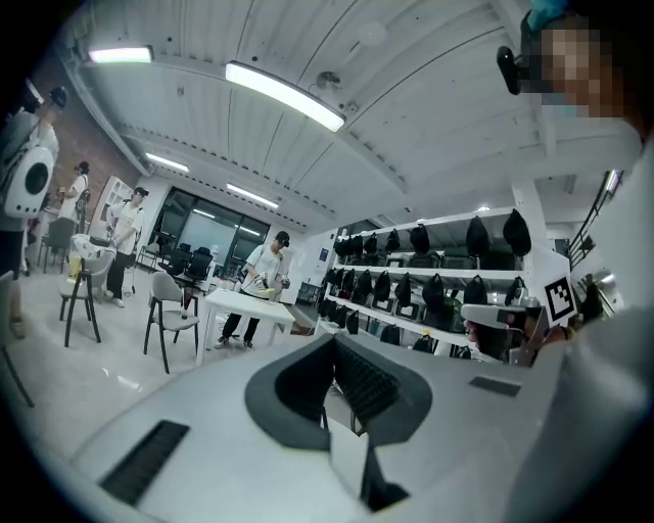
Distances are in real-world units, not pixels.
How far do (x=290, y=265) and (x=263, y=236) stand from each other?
1.251 meters

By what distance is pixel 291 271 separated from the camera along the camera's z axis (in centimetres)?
480.2

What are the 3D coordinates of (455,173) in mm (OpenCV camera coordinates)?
(1641, -1147, 1551)

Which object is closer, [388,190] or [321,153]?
[321,153]

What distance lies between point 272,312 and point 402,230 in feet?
4.900

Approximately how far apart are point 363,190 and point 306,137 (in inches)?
51.75

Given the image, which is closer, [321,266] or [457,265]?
[457,265]

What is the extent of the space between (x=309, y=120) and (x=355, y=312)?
2.243 meters

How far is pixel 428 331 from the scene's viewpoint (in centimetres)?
88.9

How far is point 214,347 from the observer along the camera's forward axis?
4.817 feet

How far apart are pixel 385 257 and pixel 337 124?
147.0 cm

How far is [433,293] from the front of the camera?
885 millimetres

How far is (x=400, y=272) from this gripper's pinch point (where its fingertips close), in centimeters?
126.8

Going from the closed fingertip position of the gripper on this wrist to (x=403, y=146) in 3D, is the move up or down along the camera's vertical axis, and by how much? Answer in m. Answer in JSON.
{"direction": "up", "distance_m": 1.417}

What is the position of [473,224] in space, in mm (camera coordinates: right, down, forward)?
(935, -234, 786)

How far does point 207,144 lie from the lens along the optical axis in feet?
6.483

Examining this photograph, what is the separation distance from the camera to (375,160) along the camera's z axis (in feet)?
5.737

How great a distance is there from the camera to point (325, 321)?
6.433ft

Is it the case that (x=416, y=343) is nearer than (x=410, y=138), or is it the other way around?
(x=416, y=343)

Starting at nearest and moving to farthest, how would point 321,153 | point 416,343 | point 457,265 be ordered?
1. point 416,343
2. point 457,265
3. point 321,153

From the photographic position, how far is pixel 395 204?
2.426m

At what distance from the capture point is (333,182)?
8.512 ft

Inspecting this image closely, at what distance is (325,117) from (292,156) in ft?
4.105

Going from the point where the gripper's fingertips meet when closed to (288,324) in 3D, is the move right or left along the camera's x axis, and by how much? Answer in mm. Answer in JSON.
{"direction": "left", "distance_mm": 408}

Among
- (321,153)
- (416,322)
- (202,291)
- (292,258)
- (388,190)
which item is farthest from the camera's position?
(292,258)

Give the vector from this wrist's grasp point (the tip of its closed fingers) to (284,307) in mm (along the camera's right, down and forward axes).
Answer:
(-555, 519, 1641)

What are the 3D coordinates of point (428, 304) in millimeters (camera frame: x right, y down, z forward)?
(663, 306, 925)
